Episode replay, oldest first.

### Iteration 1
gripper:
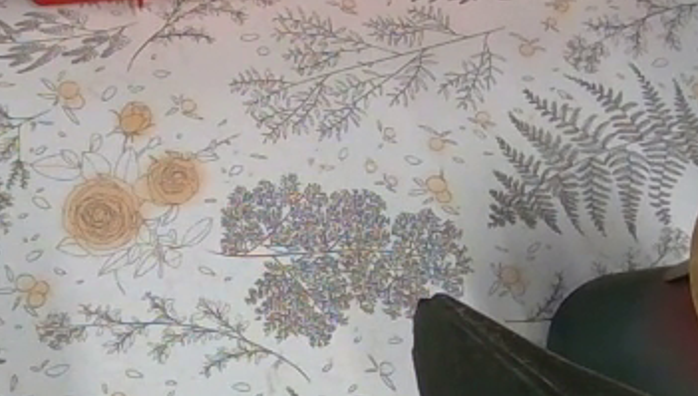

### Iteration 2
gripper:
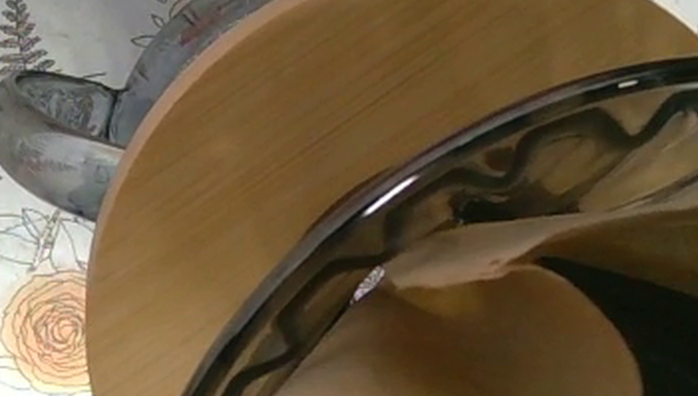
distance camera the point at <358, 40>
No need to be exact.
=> About 13 centimetres
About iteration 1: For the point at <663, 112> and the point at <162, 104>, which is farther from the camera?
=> The point at <663, 112>
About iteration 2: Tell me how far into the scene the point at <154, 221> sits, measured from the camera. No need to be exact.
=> About 13 centimetres
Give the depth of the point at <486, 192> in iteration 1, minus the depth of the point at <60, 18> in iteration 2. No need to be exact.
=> 27 centimetres
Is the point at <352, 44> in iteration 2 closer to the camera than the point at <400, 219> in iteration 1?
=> Yes
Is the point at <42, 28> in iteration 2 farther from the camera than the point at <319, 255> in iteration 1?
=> No
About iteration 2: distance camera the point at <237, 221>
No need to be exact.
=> About 13 centimetres
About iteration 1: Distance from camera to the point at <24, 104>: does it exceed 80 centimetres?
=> No
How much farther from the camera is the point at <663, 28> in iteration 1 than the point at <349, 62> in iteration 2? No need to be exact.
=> 43 centimetres
